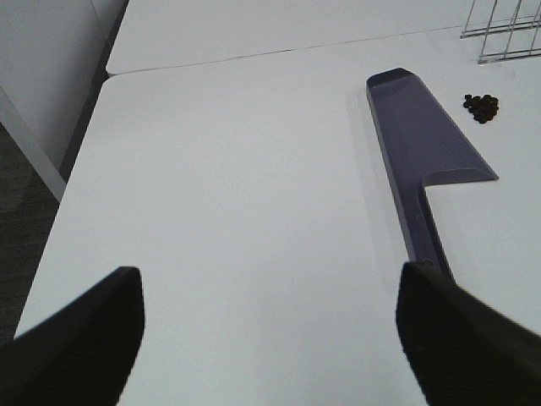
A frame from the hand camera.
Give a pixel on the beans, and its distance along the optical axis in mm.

481,106, 540 millimeters

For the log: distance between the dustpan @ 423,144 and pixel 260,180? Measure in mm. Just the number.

201

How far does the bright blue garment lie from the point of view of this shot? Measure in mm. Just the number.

bright blue garment not found

